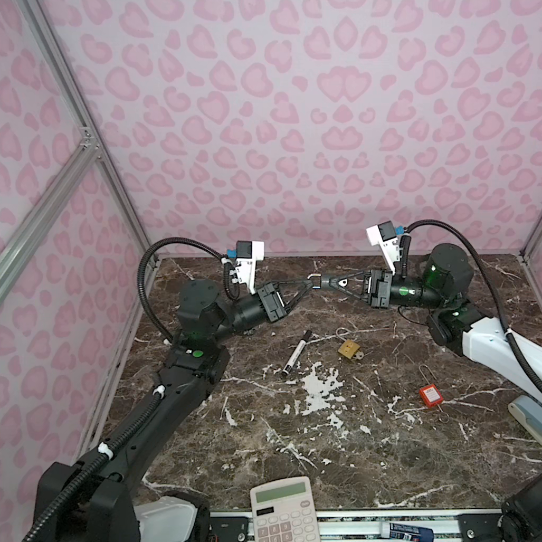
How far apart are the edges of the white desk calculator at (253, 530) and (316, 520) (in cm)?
11.8
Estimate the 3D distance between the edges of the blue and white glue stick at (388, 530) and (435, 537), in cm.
8.9
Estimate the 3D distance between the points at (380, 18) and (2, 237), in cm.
83.1
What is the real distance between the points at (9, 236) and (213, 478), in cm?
60.9
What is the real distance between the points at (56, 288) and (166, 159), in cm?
40.8
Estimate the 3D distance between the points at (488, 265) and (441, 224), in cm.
57.4
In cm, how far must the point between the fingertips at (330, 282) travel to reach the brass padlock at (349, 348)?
35.0
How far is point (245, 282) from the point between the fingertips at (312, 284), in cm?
11.7
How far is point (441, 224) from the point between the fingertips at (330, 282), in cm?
22.9
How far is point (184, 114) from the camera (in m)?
0.930
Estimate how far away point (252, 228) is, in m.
1.191
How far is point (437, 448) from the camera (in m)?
0.859
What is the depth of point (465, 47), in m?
0.836
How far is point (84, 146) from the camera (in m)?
0.918
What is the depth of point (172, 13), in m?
0.785
